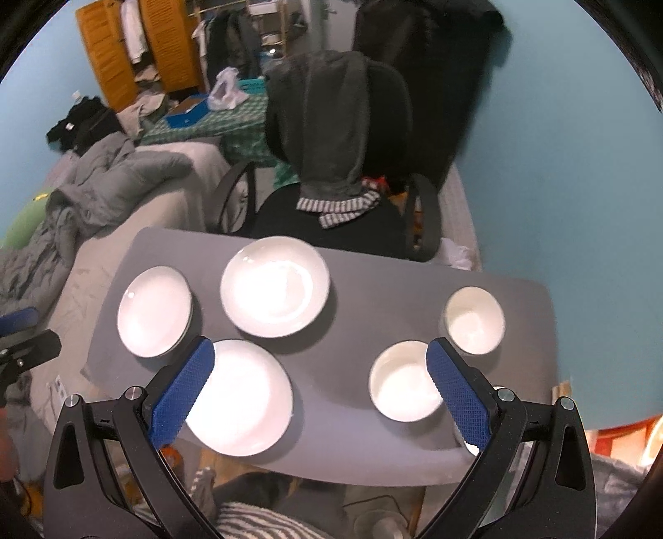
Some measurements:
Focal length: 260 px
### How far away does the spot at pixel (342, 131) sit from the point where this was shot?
Around 0.663m

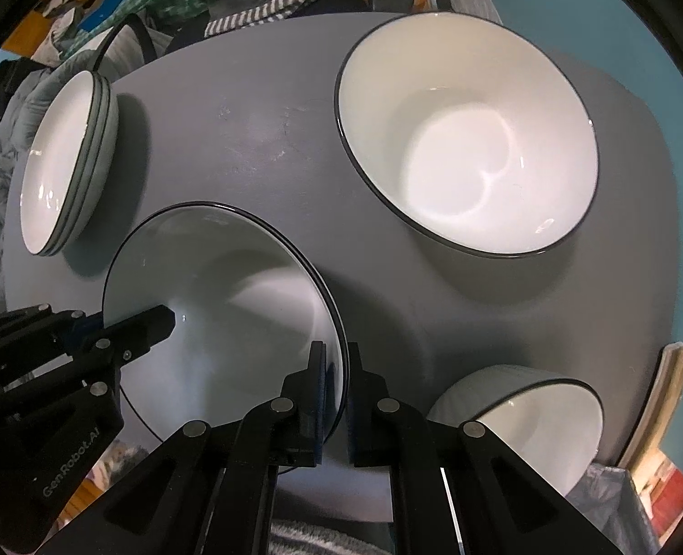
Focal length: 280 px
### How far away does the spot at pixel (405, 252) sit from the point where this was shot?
Around 0.141m

